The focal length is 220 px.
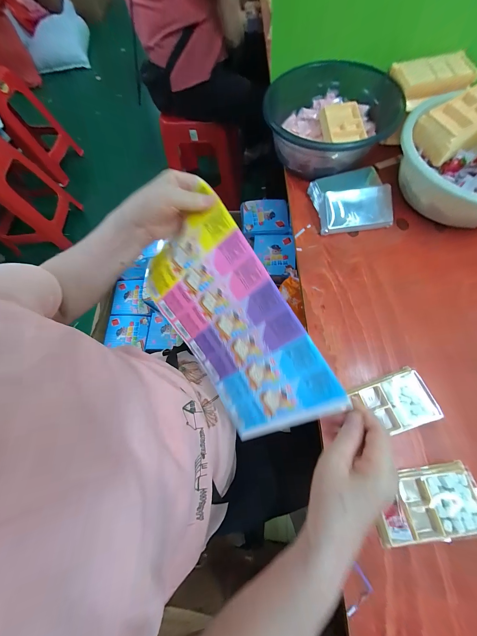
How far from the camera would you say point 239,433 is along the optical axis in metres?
0.340

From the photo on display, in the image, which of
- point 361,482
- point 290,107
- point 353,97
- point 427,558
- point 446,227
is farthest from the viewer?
point 290,107

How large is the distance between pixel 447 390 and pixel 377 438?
0.221 meters

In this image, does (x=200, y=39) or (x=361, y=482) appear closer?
(x=361, y=482)

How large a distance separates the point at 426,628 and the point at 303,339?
37.6 centimetres

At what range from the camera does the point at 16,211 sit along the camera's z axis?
106.4 centimetres

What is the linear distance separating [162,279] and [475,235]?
0.582 meters

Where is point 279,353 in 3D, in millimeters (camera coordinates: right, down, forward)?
(52, 46, 282)

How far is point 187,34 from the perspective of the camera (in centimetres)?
71.1

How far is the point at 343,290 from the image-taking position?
1.334 feet

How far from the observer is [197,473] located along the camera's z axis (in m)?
0.306

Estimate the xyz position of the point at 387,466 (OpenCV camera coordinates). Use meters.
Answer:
(0.137, 0.136, 0.203)

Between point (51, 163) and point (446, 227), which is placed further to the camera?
point (51, 163)

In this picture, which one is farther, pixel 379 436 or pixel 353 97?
pixel 353 97

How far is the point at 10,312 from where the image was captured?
0.618ft

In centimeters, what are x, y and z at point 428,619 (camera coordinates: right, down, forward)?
(22.9, 36.3, 26.7)

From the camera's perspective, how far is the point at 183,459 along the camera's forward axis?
283 millimetres

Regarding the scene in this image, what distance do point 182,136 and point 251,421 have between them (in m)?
1.157

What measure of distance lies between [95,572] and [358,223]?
0.569 meters

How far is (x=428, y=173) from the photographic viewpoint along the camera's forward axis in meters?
0.378

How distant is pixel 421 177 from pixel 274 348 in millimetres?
409

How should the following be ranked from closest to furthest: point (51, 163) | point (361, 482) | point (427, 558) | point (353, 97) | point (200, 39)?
point (361, 482), point (427, 558), point (353, 97), point (200, 39), point (51, 163)

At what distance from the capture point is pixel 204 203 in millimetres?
295
